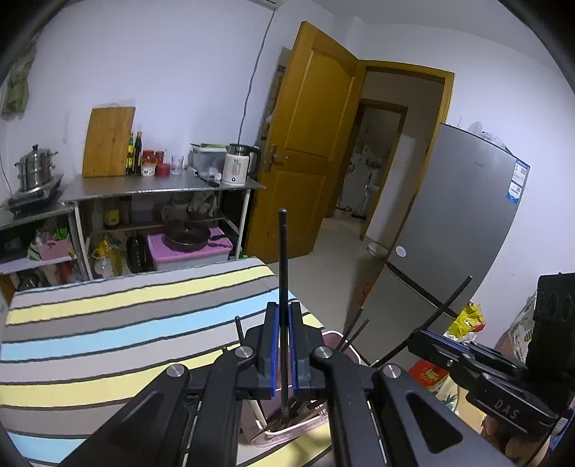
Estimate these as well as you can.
Find the distance between the surface at x=442, y=354 and the camera.
(A) 11 cm (B) 3 cm (C) 5 cm
A
At what distance from the camera does the surface at x=248, y=307 appear?
(A) 48 cm (B) 16 cm (C) 34 cm (D) 23 cm
A
How far away from the viewer does the surface at x=212, y=132 sit?
(A) 91 cm (B) 201 cm (C) 136 cm (D) 298 cm
C
How much distance separates the camera from the surface at x=223, y=301?
(A) 71 cm (B) 48 cm
B
